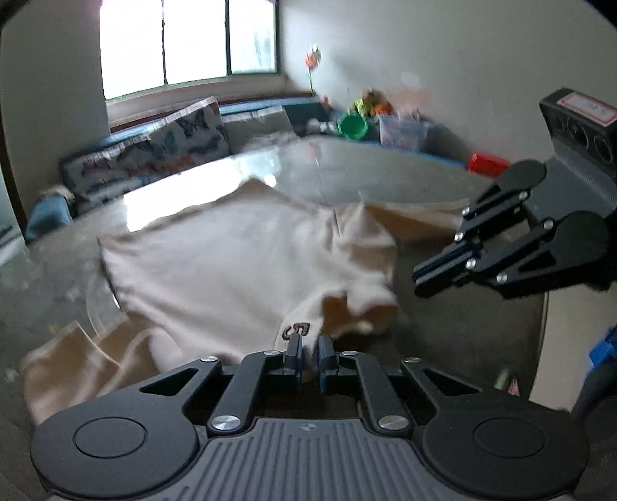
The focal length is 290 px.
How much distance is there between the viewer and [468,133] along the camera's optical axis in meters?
1.72

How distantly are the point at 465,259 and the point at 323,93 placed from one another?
9.542ft

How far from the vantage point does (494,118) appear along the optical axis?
1.50 m

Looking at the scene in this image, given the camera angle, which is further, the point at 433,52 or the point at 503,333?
the point at 433,52

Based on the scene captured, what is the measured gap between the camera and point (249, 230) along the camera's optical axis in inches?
14.17

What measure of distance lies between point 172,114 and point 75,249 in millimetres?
2064

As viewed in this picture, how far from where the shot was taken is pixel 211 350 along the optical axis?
18.6 centimetres

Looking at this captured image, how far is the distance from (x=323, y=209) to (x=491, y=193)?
0.24 metres

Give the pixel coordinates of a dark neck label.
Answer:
[296,330]

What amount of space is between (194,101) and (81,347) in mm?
2736

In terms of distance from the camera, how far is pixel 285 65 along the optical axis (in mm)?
2602

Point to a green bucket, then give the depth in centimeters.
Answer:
[353,126], 212.5 centimeters

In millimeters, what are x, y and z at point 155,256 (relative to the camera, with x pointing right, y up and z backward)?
(-190, 18, -318)

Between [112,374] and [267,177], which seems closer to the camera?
[112,374]

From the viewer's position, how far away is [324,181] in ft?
1.63

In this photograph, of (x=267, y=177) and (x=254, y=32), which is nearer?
(x=267, y=177)

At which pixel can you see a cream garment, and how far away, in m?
(231, 262), 0.303 m

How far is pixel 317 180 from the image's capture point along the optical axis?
19.72 inches

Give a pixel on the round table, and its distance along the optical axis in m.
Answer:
(463,328), 0.212 m

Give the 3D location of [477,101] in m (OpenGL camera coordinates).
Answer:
(1.226, 1.224, -1.534)

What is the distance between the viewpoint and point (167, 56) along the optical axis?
185.9 centimetres
